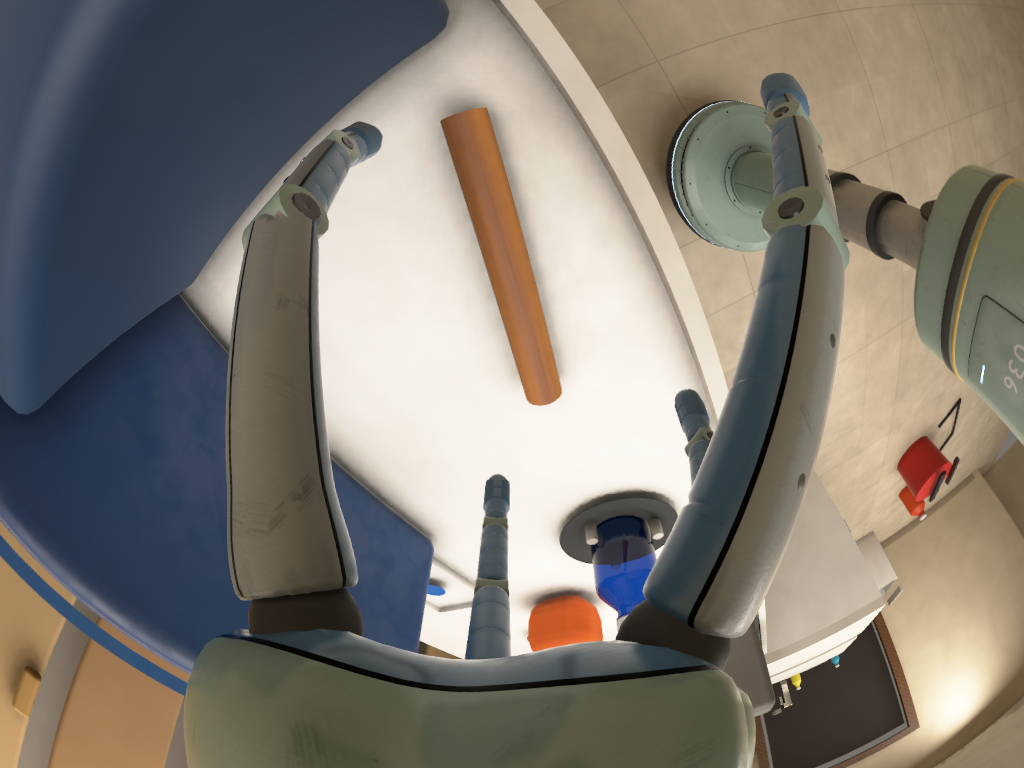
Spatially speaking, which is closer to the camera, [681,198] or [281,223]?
[281,223]

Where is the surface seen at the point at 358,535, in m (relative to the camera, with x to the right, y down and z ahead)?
(-0.188, 0.185, 0.426)

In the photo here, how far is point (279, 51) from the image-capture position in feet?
0.347

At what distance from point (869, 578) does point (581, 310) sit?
6.514ft

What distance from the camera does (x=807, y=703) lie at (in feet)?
6.690

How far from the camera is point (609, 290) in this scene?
1.095 ft

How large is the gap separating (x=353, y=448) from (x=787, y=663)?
7.281ft

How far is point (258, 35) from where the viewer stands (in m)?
0.085

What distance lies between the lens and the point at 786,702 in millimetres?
1735

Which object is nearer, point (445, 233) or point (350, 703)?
point (350, 703)

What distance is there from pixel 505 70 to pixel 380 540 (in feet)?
1.710

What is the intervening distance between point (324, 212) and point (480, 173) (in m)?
0.213

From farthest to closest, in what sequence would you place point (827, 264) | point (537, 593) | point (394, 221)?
point (537, 593)
point (394, 221)
point (827, 264)

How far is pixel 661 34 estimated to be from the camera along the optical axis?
0.779 metres

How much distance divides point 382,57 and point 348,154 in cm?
17.9

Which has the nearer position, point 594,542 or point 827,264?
point 827,264

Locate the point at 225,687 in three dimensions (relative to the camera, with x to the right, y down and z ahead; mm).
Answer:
(-26, 28, 21)

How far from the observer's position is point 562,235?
0.307m

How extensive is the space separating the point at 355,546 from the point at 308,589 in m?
0.448

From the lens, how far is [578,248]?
1.027ft

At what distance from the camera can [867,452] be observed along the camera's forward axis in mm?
1773

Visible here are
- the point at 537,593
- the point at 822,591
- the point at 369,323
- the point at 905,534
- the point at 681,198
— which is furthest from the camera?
the point at 905,534

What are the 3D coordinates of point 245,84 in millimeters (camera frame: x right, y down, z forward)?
(-123, -138, 111)
